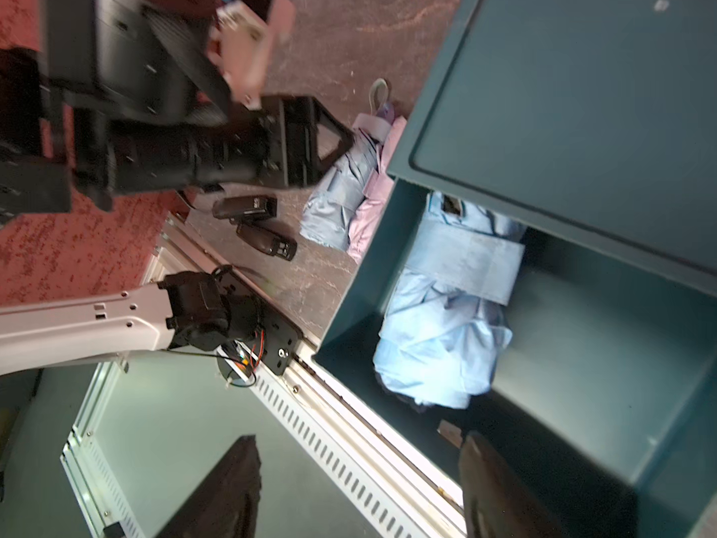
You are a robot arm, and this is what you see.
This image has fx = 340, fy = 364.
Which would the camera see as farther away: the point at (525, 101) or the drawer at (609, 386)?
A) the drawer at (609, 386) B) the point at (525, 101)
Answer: A
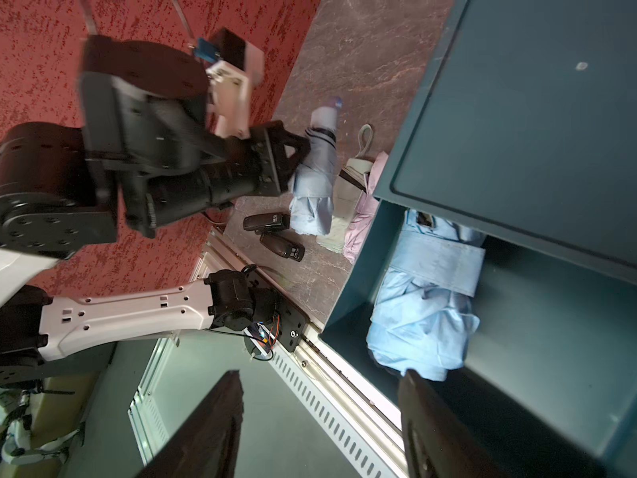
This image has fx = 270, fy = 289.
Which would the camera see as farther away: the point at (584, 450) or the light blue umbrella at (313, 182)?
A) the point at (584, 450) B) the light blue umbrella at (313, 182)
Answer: B
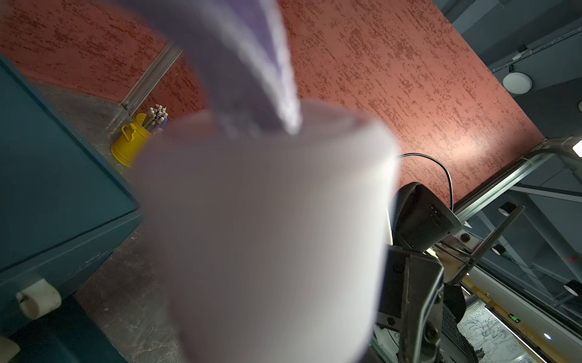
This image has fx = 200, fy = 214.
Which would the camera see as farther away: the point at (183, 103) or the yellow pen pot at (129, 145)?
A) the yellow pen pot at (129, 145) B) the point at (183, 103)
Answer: B
